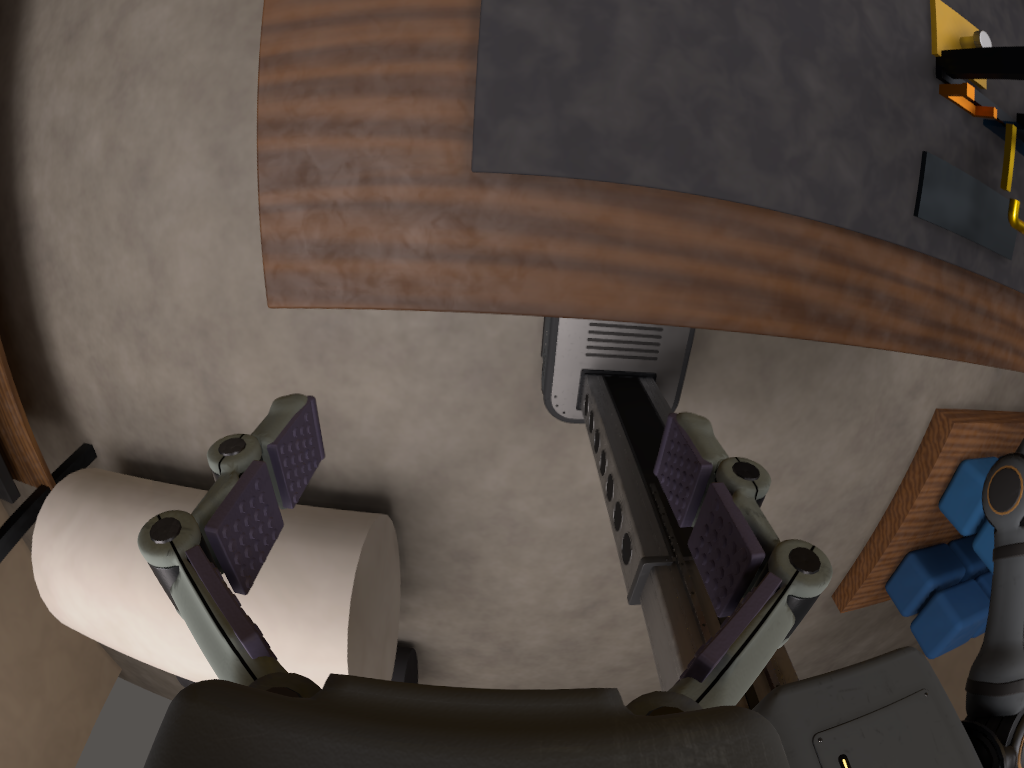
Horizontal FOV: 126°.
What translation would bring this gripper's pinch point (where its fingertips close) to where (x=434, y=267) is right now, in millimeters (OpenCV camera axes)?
(-85, -153, 391)

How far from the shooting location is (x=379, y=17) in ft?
1.284

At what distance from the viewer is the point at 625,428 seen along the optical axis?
1023mm

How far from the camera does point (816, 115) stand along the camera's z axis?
16.35 inches

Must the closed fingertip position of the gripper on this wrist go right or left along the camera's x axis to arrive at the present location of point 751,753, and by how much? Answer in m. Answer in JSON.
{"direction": "right", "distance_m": 0.033}

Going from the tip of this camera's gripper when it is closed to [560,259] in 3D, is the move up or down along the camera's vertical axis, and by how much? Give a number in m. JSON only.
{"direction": "up", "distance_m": 0.161}

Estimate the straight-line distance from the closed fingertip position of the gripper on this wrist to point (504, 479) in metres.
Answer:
1.660

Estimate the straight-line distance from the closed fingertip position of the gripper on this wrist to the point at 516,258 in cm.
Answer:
42.0

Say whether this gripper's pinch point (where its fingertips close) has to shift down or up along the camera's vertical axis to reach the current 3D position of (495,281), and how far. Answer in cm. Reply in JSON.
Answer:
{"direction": "up", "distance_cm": 13.6}

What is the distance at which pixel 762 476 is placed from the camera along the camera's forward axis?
0.105m

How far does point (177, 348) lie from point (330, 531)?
95.6 centimetres

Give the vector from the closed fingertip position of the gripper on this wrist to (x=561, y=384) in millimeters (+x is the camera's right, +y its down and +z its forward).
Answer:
(146, -14, 1159)

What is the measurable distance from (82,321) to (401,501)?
169.1cm

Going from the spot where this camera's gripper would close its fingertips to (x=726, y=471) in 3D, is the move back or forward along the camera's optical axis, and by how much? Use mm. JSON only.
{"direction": "back", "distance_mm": 32}

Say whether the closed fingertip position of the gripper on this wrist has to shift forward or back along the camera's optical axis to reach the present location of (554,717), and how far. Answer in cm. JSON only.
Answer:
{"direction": "back", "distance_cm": 9.4}

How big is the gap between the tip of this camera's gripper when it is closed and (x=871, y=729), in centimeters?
42.3

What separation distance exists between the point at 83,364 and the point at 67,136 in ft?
3.418

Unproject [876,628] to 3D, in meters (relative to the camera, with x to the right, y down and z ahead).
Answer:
(3.002, 2.014, 2.610)

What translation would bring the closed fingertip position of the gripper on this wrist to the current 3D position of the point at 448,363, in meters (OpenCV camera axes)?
(-0.205, -0.084, 1.401)

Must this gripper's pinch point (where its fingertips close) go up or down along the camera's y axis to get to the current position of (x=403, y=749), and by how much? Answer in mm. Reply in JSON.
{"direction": "down", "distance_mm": 22}
